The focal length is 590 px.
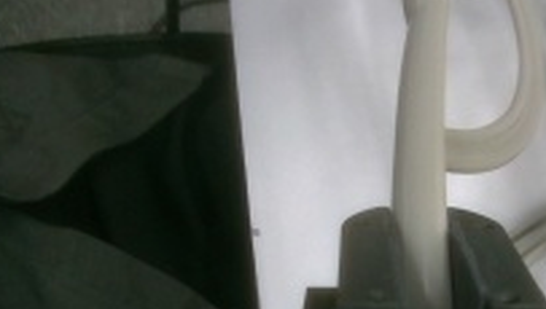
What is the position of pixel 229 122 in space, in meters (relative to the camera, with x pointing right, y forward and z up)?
(-0.024, 0.360, 0.019)

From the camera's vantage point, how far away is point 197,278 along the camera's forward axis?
30.5 centimetres

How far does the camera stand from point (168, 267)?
30.9 cm

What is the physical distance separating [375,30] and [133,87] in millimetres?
169

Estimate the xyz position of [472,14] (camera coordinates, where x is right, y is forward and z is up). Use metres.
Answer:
(0.101, 0.291, 0.071)

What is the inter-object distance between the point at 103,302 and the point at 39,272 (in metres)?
0.04

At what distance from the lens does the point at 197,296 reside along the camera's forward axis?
0.980 ft

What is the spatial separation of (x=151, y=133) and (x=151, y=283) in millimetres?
96

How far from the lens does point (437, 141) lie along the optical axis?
0.359 feet

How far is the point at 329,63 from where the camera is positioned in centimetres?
28.5

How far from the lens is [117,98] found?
1.250 feet

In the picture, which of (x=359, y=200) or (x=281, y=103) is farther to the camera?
(x=281, y=103)

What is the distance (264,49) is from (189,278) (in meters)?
0.12

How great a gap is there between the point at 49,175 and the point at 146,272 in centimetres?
7.8

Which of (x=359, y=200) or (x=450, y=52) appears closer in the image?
(x=359, y=200)

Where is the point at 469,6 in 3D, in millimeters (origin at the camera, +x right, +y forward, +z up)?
(100, 294, 75)

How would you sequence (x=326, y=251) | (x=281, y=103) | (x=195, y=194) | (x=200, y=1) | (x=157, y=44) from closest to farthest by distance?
(x=326, y=251)
(x=281, y=103)
(x=195, y=194)
(x=157, y=44)
(x=200, y=1)

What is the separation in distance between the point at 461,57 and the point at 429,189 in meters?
0.20

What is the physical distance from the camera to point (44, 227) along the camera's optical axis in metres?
0.32

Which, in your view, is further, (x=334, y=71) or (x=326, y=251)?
(x=334, y=71)

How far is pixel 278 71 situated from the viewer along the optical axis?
0.936 feet

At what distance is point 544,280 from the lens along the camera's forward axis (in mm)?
224

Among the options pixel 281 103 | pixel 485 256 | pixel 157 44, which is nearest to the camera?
pixel 485 256
